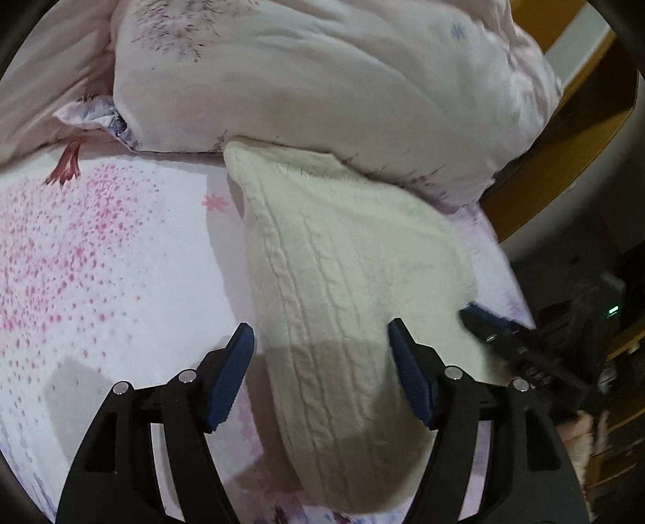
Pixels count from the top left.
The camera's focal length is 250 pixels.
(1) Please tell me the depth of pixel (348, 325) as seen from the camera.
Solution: 10.4 cm.
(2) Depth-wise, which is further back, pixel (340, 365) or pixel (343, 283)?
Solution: Pixel (343, 283).
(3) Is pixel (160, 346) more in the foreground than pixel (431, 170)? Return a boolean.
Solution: True
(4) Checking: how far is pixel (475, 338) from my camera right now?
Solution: 19.7 cm.
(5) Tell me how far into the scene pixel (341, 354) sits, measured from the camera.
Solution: 9.7 cm.
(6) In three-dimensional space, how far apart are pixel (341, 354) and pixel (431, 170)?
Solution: 23.7 cm.
